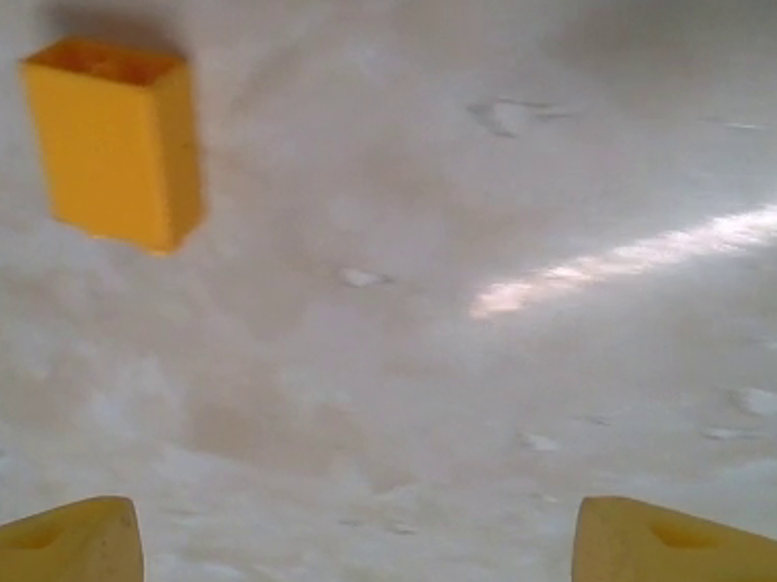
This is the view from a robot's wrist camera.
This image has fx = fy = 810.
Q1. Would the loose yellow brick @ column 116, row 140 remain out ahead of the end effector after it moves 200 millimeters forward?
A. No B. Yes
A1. A

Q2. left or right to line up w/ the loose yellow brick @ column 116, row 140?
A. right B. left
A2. B

